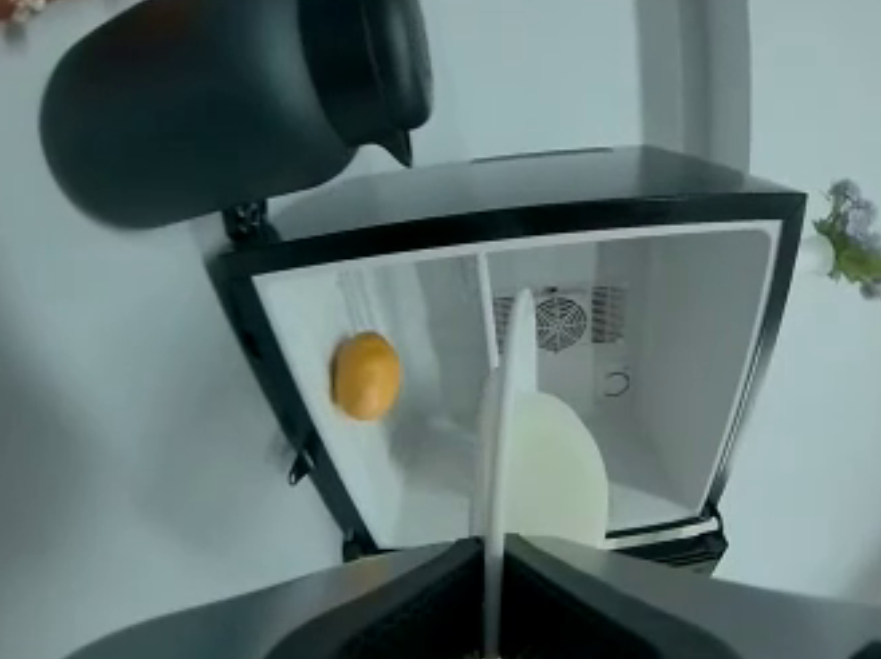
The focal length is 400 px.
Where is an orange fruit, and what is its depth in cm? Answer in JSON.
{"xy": [362, 368], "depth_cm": 37.9}
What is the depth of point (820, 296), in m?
0.774
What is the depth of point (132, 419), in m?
0.215
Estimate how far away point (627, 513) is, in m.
0.479
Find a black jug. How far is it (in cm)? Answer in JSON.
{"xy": [239, 87], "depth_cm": 14.9}
